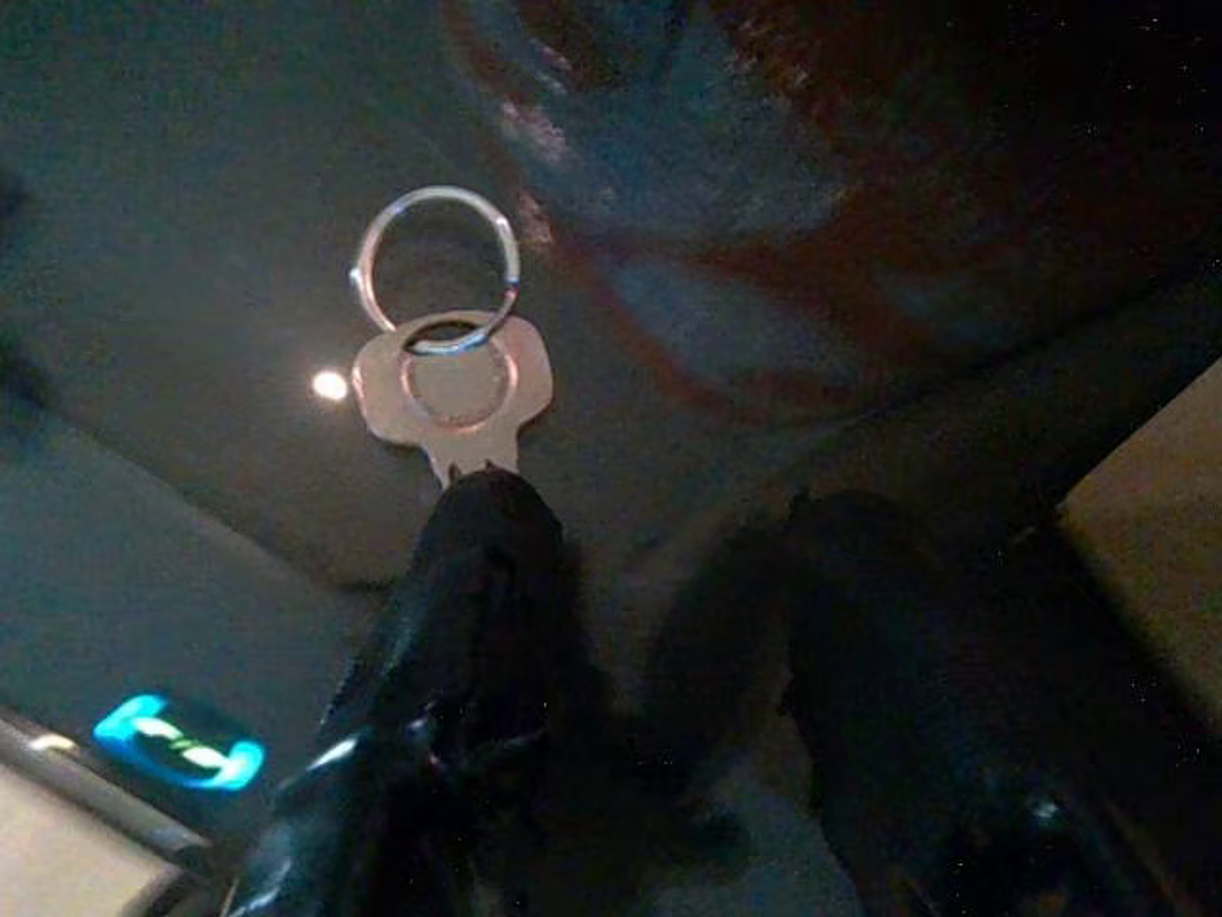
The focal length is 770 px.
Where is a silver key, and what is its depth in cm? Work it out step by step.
Pixel: (461, 405)
Edges: (365, 418), (551, 375)
Apparent size = sqrt((551 - 365)^2 + (418 - 375)^2) = 191 px
Physical size: about 2.7 cm
Distance = focal length * physical size / apparent size = 770 * 2.7 / 191 = 10.9 cm
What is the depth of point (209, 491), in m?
0.11
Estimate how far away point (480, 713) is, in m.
0.06
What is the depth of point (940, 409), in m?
0.12
